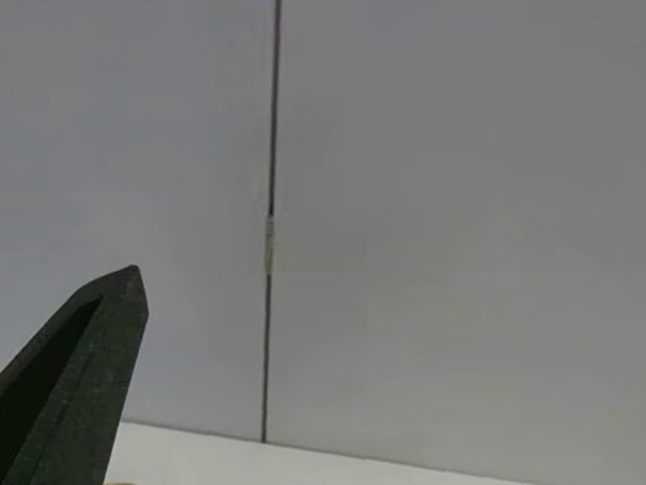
depth at point 104,138 (centimeters): 50.6
depth at point 637,478 (centimeters): 60.2
depth at point 274,206 (centimeters): 51.6
depth at point 52,254 (centimeters): 56.4
depth at point 24,19 (centimeters): 47.1
depth at point 575,463 (centimeters): 60.2
